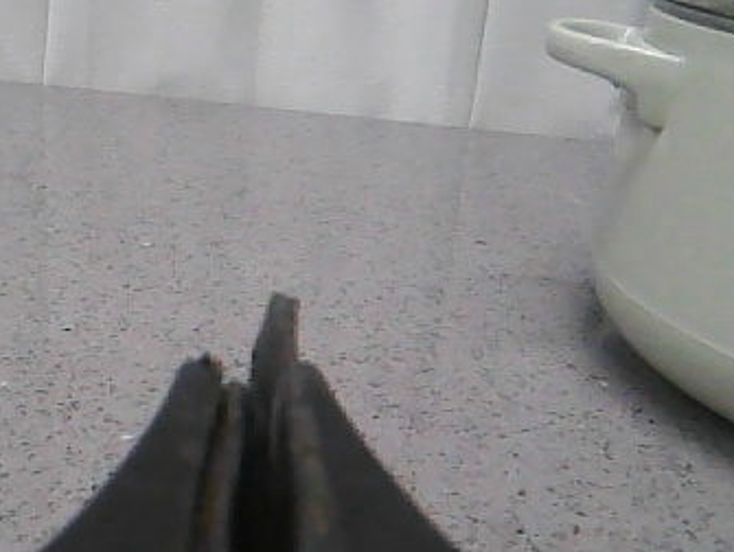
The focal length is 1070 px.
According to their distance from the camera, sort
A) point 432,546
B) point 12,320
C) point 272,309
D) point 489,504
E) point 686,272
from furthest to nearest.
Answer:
1. point 12,320
2. point 686,272
3. point 489,504
4. point 272,309
5. point 432,546

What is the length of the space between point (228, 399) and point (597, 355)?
0.325m

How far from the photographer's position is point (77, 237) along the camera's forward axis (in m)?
0.480

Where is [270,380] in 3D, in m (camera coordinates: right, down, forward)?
(-0.011, 0.012, 0.120)

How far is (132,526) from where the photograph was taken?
0.081 metres

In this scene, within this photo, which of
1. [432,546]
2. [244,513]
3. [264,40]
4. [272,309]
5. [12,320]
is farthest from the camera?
[264,40]

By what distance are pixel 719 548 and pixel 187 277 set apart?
23.2cm

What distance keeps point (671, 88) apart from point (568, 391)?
0.362 feet

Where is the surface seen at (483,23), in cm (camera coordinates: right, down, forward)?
(8.1, -17.7, 75.2)

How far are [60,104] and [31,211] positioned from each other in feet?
0.765

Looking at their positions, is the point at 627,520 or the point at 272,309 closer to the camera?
the point at 272,309

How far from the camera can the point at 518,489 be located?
0.326 meters

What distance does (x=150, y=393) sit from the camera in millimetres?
365

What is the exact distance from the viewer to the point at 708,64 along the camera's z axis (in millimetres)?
344

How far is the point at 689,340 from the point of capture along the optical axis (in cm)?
35.6

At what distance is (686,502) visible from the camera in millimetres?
331

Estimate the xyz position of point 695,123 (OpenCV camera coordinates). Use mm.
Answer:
(103, -48, 349)

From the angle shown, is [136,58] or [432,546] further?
[136,58]

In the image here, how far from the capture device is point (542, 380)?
398 millimetres

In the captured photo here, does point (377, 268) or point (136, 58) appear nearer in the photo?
point (377, 268)

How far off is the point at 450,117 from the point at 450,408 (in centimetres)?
44.2

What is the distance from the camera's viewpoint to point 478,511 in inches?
12.34

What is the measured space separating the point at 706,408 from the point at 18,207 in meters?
0.321
